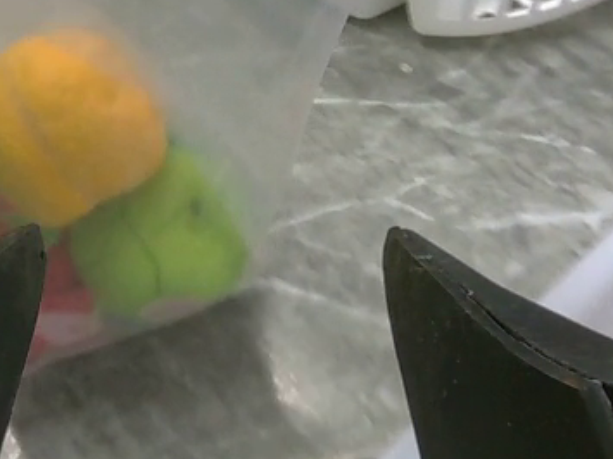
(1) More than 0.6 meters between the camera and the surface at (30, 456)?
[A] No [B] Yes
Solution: [A]
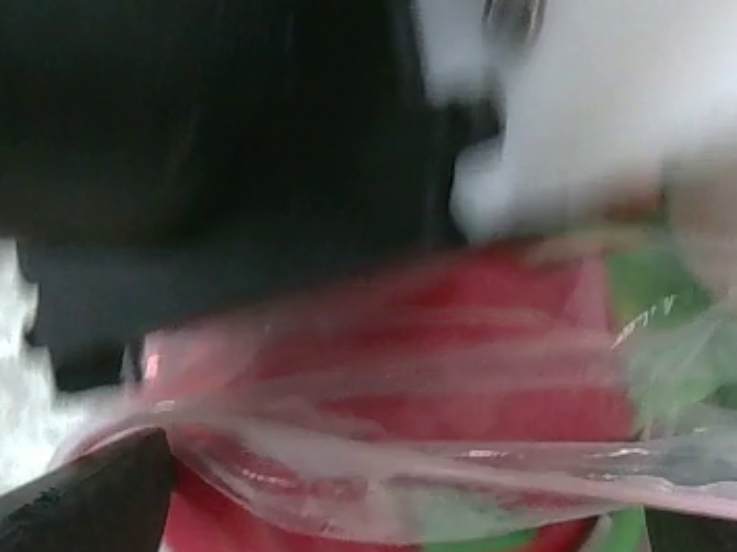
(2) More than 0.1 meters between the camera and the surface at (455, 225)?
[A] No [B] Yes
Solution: [A]
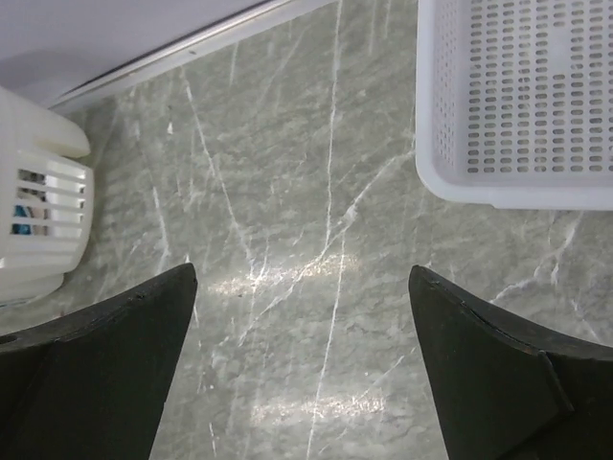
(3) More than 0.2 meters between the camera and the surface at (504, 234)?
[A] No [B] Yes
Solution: [B]
